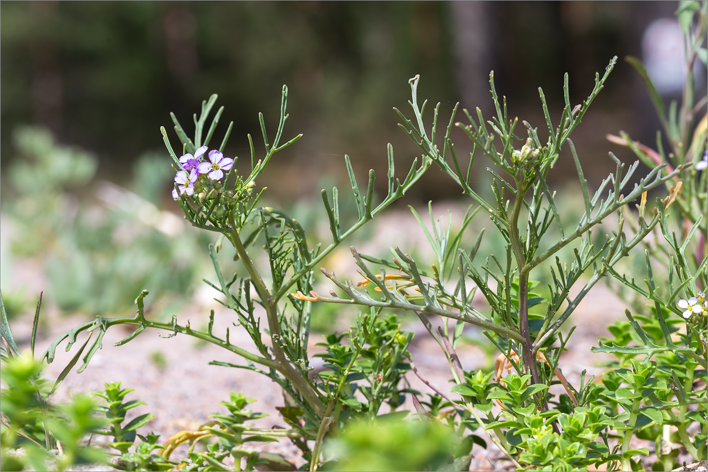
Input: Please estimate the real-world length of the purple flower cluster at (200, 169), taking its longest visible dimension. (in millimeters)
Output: 27 mm.
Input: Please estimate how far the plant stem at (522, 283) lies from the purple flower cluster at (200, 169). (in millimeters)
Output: 151 mm.
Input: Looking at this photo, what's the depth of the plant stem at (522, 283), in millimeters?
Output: 405 mm.
